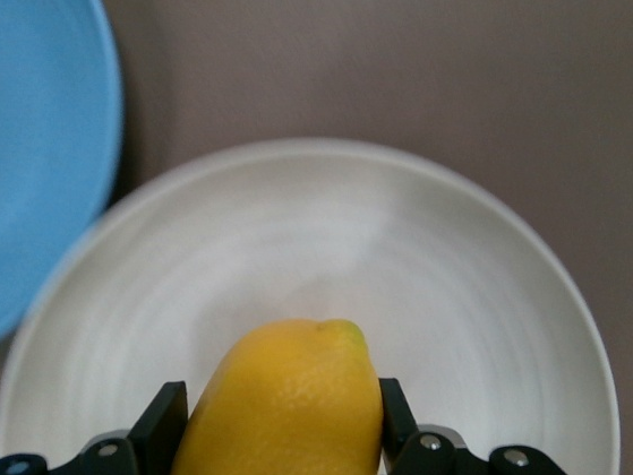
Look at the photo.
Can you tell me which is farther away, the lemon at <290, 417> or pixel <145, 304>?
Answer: Pixel <145, 304>.
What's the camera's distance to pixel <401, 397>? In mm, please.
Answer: Roughly 139 millimeters.
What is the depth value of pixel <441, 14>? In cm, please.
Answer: Roughly 18.7 centimeters.
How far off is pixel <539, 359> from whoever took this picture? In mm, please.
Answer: Roughly 175 millimeters.
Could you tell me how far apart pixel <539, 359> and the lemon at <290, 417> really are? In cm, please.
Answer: Roughly 11.1 centimeters.
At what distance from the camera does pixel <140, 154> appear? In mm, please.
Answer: Roughly 182 millimeters.
